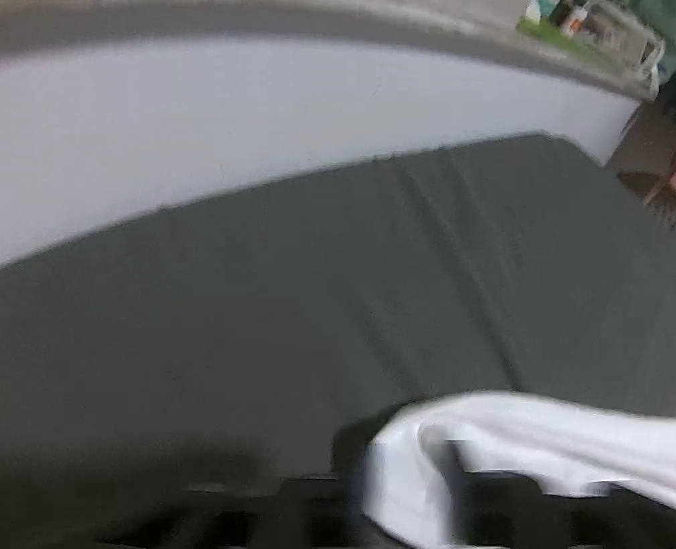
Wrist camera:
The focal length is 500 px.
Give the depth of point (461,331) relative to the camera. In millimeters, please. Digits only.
272
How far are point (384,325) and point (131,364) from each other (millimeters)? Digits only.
126
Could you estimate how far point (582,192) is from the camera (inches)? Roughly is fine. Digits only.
22
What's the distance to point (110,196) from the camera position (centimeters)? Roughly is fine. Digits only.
24
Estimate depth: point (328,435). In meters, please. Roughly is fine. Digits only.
0.19
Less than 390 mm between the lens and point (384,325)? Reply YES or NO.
YES
